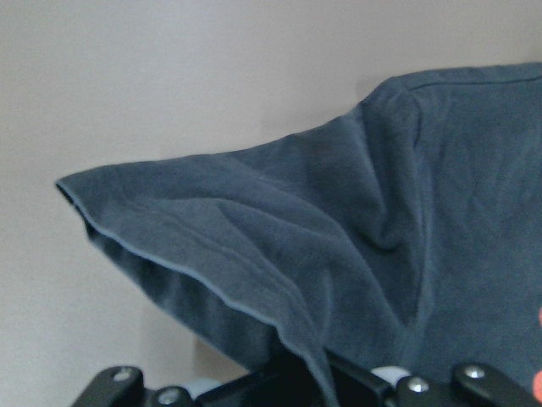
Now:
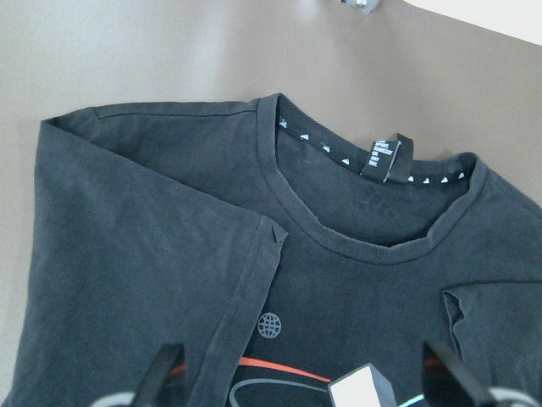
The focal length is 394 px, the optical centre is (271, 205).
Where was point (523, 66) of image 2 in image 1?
out of view
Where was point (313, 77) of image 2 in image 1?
out of view
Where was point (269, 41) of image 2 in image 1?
out of view
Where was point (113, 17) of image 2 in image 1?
out of view
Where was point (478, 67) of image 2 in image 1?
out of view
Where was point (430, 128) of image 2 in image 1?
out of view
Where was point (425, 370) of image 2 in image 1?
on the gripper
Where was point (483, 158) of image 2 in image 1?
out of view
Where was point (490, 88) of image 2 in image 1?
out of view
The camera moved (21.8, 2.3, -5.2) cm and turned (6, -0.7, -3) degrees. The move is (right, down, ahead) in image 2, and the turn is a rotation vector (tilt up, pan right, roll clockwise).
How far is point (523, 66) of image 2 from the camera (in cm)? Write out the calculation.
In image 1: out of view, so can't triangulate
Depth by eye ≈ 37.1 cm
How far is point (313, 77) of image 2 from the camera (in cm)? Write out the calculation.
In image 1: out of view, so can't triangulate
Depth by eye ≈ 32.7 cm
